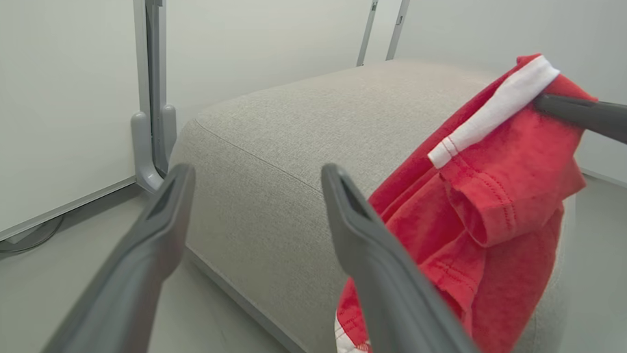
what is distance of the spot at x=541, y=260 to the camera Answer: About 24.4 cm from the camera.
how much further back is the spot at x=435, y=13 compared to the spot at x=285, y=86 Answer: 67.5 cm.
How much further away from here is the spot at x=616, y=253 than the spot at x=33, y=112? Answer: Around 47.5 cm, I think.
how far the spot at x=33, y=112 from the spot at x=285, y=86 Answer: My estimate is 46.8 cm.
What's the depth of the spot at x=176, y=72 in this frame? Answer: Estimated at 74.4 cm.
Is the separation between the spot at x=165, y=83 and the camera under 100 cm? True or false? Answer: true
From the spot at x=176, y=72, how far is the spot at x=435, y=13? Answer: They're about 108.8 cm apart.
